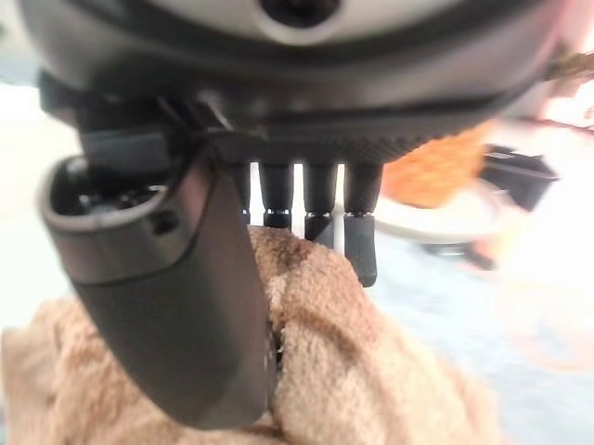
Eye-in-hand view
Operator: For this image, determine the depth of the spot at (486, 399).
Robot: The estimated depth of the spot at (486, 399) from the camera is 108 millimetres.
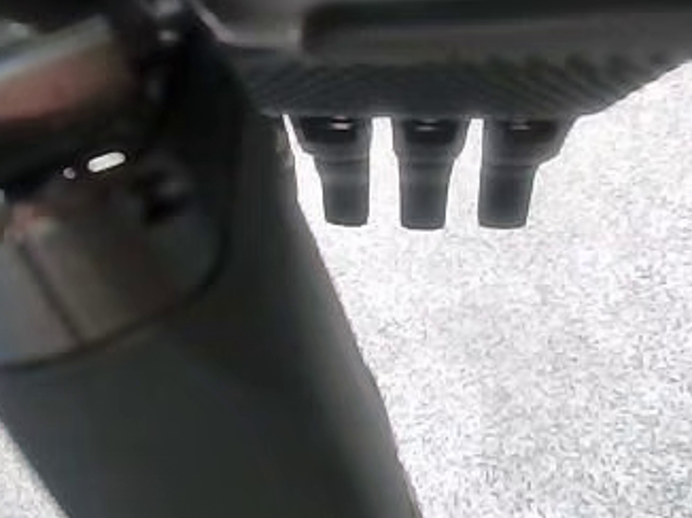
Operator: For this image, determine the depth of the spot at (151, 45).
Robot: The estimated depth of the spot at (151, 45) from the camera is 55 millimetres.
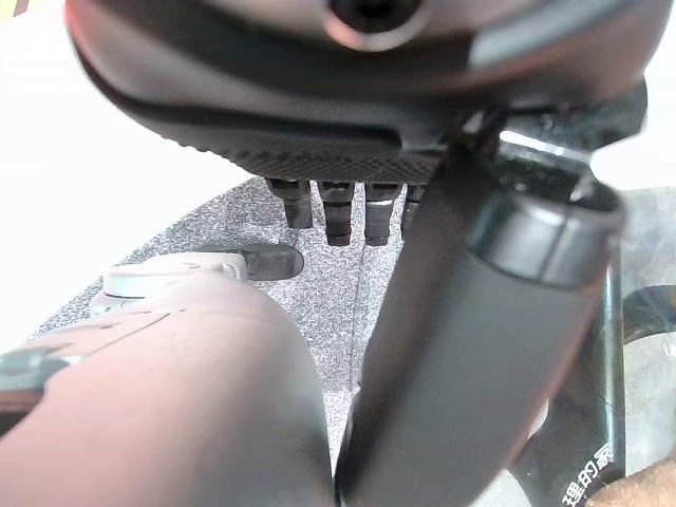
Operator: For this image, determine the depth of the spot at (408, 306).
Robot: The estimated depth of the spot at (408, 306) from the camera is 69 millimetres.
